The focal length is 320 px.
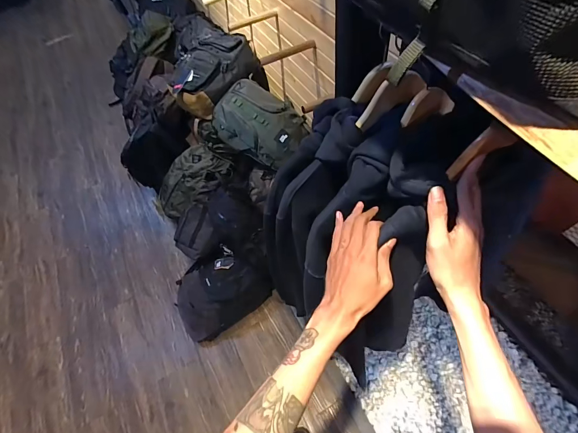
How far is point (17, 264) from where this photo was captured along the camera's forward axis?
1761mm

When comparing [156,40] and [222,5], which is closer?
[222,5]

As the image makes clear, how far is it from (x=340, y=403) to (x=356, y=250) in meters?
1.096

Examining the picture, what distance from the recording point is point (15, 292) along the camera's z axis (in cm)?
169.4

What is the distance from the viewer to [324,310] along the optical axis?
42.3cm

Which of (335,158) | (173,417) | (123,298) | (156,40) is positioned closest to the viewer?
(335,158)

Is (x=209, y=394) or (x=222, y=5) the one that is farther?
(x=222, y=5)

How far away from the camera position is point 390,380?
1.248m

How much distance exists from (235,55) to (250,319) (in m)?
1.229

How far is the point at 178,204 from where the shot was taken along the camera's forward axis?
64.78 inches

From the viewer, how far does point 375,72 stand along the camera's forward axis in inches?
19.29

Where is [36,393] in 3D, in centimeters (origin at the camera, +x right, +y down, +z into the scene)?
(-113.8, 79.6, 143.4)

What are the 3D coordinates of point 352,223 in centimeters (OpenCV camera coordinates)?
(9.1, 1.0, 45.2)

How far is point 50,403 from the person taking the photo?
1419mm

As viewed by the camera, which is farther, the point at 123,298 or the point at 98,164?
the point at 98,164

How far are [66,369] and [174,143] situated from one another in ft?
4.352

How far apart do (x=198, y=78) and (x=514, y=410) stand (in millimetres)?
1548

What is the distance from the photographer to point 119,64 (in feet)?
7.665

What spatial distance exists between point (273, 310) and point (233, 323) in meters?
0.195

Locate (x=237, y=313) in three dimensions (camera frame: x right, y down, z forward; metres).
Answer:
(-0.235, 0.443, 1.459)

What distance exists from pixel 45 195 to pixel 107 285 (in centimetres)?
98.8

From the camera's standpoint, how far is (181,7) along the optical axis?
2075 mm

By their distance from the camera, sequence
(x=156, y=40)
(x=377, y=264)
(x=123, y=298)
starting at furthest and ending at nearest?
(x=156, y=40) → (x=123, y=298) → (x=377, y=264)
